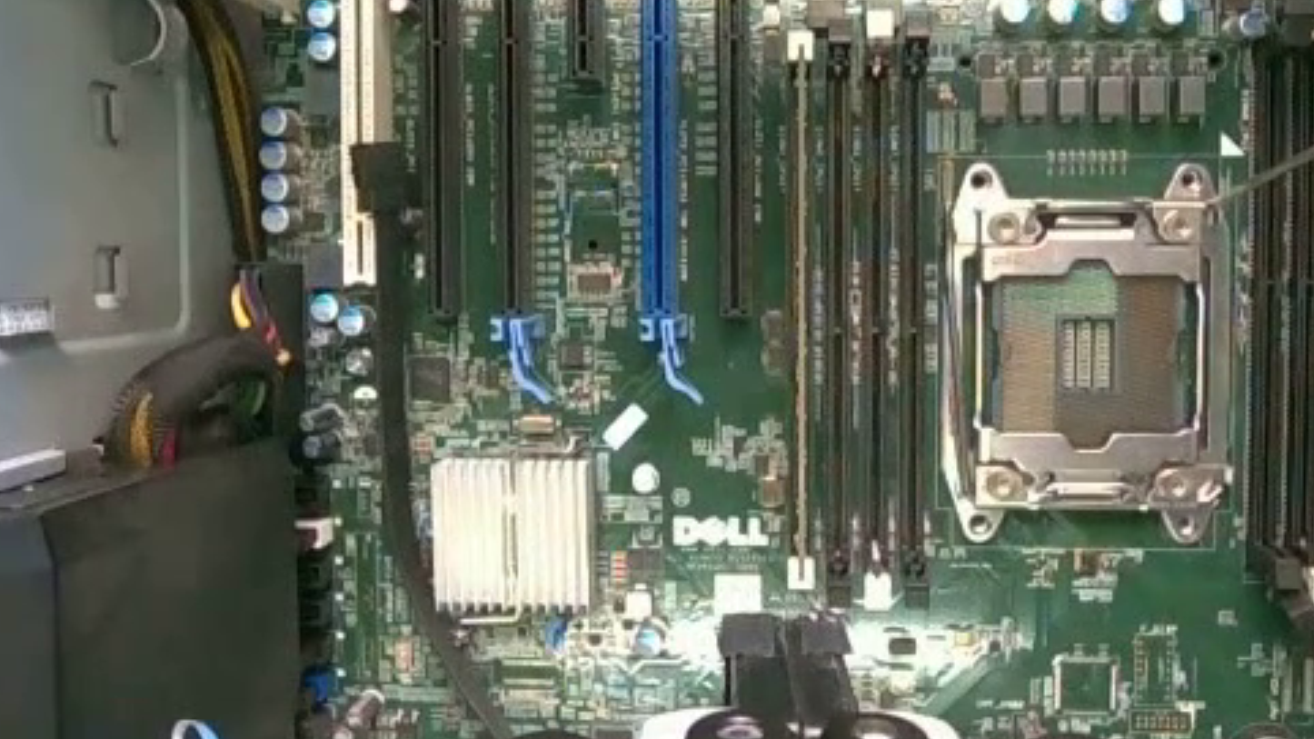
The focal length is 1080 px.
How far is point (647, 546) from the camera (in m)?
0.30
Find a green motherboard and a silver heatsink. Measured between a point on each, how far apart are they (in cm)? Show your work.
Green motherboard: at (748, 424), depth ≈ 30.1 cm
Silver heatsink: at (513, 533), depth ≈ 29.8 cm
Difference across the image ≈ 7.2 cm
Depth difference = 30.1 − 29.8 = 0.3 cm
Straight-line distance = √(difference across the image² + depth difference²) = √(7.2² + 0.3²) = 7.2 cm
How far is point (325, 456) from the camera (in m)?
0.31
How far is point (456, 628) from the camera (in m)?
0.31
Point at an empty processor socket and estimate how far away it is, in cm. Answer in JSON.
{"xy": [1080, 344], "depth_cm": 29.1}
